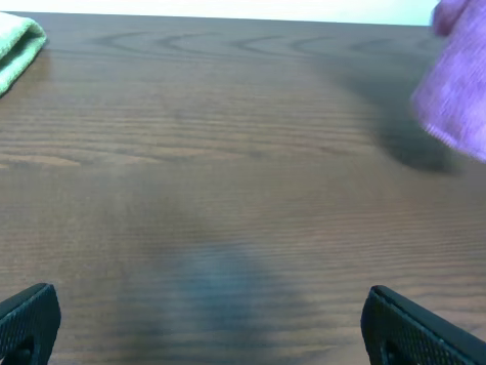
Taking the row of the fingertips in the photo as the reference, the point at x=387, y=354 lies below it.
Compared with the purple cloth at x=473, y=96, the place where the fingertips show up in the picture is lower.
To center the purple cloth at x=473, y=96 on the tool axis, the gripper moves 204mm to the right and 22mm up.
